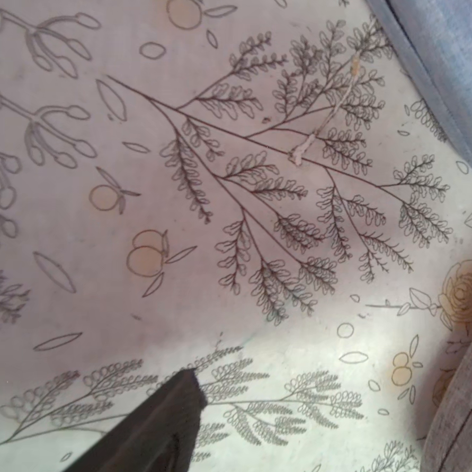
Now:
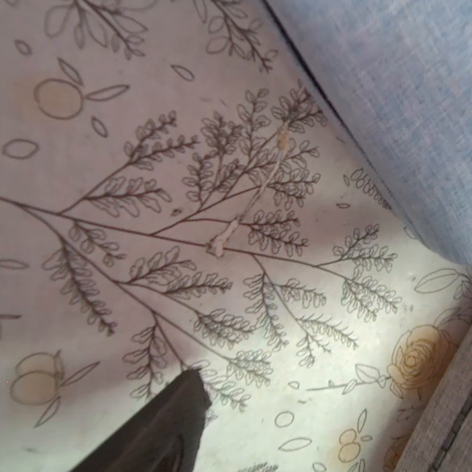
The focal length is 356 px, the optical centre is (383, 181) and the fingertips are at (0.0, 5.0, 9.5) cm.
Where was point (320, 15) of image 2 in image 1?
out of view
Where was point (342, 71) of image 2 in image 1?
out of view
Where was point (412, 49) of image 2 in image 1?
out of view
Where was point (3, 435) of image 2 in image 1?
[117, 299]
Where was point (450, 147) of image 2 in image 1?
out of view
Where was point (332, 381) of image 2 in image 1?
[388, 300]
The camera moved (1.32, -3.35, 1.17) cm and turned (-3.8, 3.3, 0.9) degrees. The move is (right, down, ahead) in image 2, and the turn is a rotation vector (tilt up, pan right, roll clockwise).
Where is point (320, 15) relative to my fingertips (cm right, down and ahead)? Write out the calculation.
In image 1: out of view, so can't triangulate
Estimated depth ≈ 7.8 cm
Right of the camera ≈ -1.4 cm
Down from the camera ≈ -3.4 cm
Offset = (right, down, depth) - fingertips = (-1.4, -3.4, 7.8) - (0.0, 5.0, 9.5) = (-1.4, -8.4, -1.7) cm
Between the fingers? no
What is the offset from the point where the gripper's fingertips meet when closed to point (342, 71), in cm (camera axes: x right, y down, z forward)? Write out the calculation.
In image 1: out of view, so can't triangulate
Estimated depth ≈ 8.3 cm
Right of the camera ≈ -1.0 cm
Down from the camera ≈ -2.4 cm
Offset = (right, down, depth) - fingertips = (-1.0, -2.4, 8.3) - (0.0, 5.0, 9.5) = (-1.0, -7.4, -1.2) cm
Between the fingers? no
